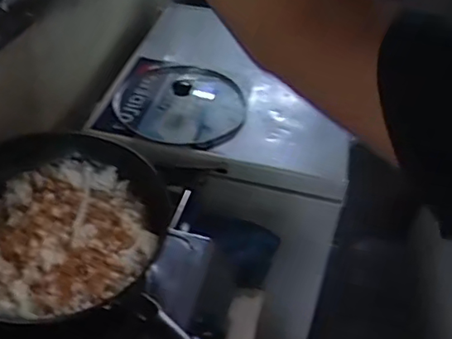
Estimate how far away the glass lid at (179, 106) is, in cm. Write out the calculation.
Opposite edges: (112, 98), (246, 115)
Physical size ≈ 29.1 cm
Size in pixels = √((246 − 112)² + (115 − 98)²) = 135 px
Focal length ≈ 550 px
Distance = focal length × physical size / size in pixels = 550 × 29.1 / 135 = 118.6 cm
